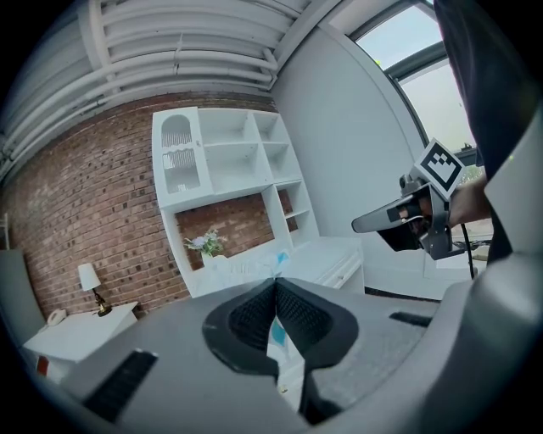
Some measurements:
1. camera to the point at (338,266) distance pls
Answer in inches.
23.7 inches.
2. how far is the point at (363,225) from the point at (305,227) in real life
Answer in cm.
98.7 centimetres.
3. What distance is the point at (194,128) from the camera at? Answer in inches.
25.1 inches.
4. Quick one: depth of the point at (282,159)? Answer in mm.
1130 millimetres.
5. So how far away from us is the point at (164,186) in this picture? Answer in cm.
55.1 centimetres.
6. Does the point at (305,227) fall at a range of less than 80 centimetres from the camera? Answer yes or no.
No.
